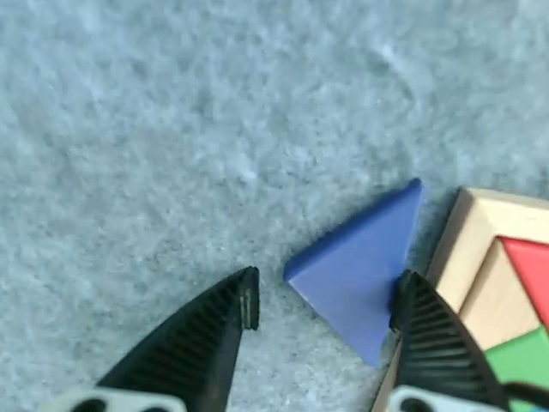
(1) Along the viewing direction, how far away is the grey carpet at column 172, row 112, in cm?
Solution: 10.5 centimeters
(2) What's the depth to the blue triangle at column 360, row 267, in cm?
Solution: 11.8 centimeters
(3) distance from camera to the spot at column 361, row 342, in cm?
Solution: 13.0 centimeters
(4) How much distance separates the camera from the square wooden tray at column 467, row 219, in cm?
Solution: 10.8 centimeters
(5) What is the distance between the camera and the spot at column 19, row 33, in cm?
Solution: 9.7 centimeters
